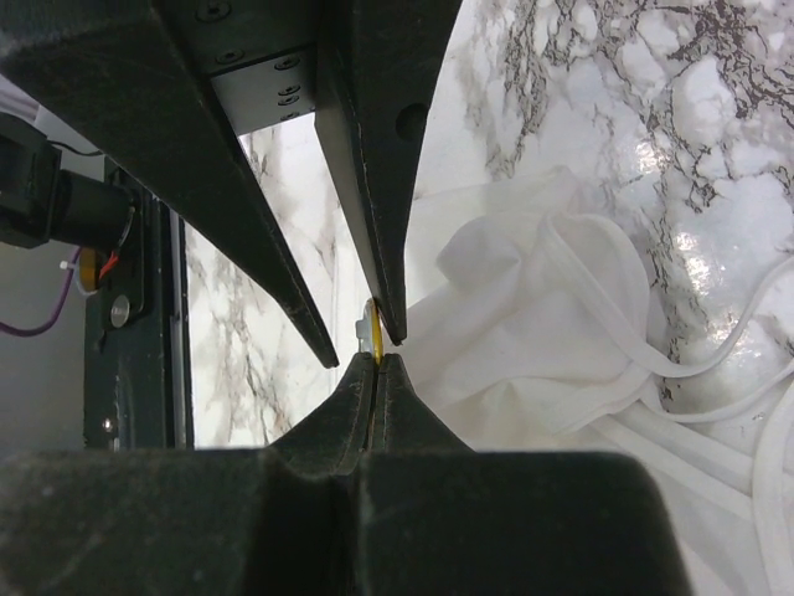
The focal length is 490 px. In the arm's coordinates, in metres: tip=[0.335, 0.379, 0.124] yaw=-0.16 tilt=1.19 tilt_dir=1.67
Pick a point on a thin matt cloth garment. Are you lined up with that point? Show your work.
Thin matt cloth garment: pixel (527, 353)
Spot straight below the gripper: (451, 376)
Error right in the image ~ 0.026 m
Error up in the image ~ 0.009 m
Image right, in the arm's axes = (cos(yaw), sin(yaw)) = (cos(-0.16), sin(-0.16)) = (0.987, -0.159)
Image up, in the arm's axes = (-sin(yaw), cos(yaw)) = (0.159, 0.987)
Move = error right * image right + error up * image up = 0.026 * (0.987, -0.159) + 0.009 * (0.159, 0.987) = (0.027, 0.005) m
New position = tip + move = (0.335, 0.379) + (0.027, 0.005) = (0.362, 0.384) m
Length of the move = sqrt(0.027**2 + 0.005**2) = 0.027 m
Lined up (within 0.02 m)? 0.027 >= 0.02, so no
